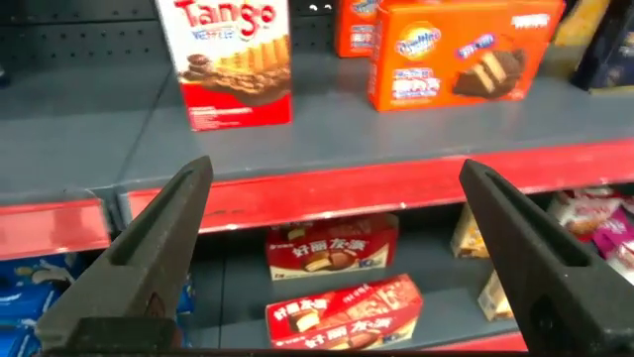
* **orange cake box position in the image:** (x=456, y=55)
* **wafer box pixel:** (x=233, y=59)
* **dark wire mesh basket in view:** False
